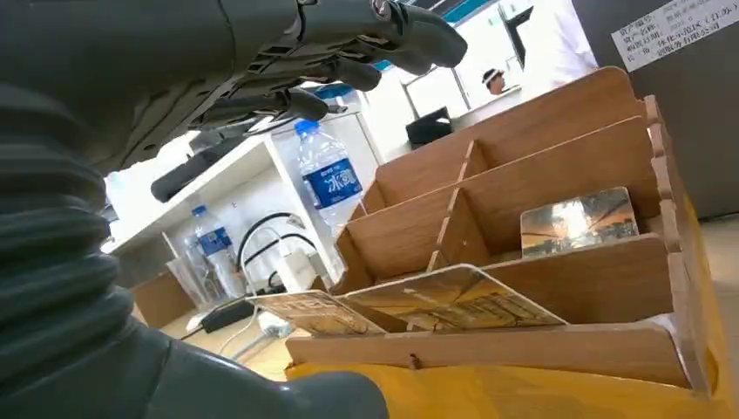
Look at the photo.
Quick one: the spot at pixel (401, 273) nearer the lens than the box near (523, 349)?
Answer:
No.
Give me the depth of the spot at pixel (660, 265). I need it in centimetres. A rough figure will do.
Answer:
13 centimetres or so.
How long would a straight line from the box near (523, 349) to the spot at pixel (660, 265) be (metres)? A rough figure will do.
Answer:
Estimated: 0.06 metres.
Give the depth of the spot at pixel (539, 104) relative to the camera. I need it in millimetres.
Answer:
234 millimetres, roughly.
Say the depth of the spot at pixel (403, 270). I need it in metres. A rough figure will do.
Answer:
It's roughly 0.29 metres from the lens.
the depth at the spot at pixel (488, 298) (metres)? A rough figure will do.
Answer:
Depth: 0.12 metres.
